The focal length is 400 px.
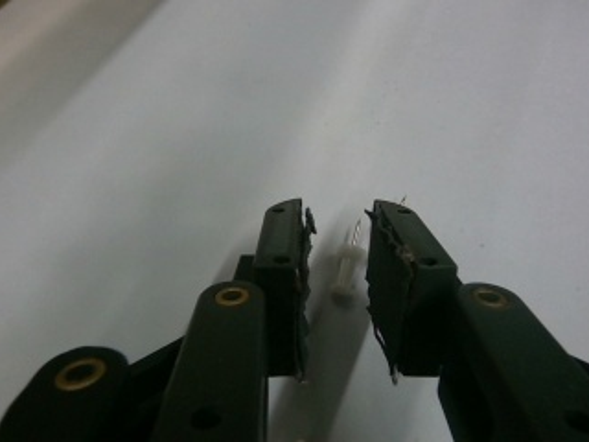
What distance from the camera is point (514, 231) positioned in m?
0.127

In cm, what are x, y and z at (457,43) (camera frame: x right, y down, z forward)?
(6.8, -7.4, 16.4)

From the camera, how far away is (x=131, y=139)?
132mm

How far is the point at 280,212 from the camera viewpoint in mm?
95

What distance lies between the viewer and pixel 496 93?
0.154 meters

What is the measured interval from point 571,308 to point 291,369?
91mm

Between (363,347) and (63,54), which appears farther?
(63,54)

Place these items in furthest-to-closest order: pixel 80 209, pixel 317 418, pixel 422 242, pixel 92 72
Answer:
pixel 92 72, pixel 80 209, pixel 317 418, pixel 422 242

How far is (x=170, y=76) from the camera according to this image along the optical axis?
0.476 feet

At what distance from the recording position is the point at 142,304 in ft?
0.357

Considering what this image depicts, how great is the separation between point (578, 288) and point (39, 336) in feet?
0.505

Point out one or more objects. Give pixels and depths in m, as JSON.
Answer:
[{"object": "small white pin", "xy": [345, 269], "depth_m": 0.116}]

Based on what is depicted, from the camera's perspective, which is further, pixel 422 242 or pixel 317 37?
pixel 317 37

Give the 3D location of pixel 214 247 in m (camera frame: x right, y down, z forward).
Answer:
(-0.023, 0.008, 0.117)

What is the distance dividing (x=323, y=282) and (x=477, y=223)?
5.5 cm

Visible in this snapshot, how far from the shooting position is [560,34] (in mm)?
172

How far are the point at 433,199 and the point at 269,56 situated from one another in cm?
8.2

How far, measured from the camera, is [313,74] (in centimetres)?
15.0
